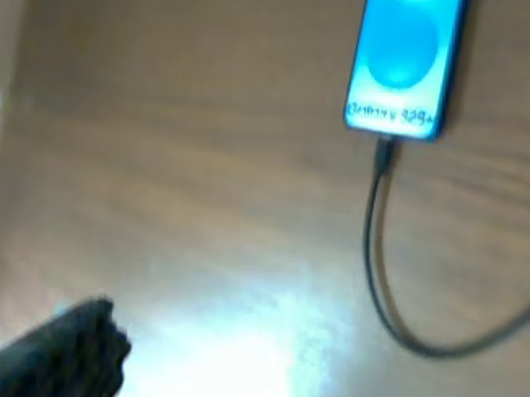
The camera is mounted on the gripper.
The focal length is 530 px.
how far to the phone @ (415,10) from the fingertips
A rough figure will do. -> 27 cm
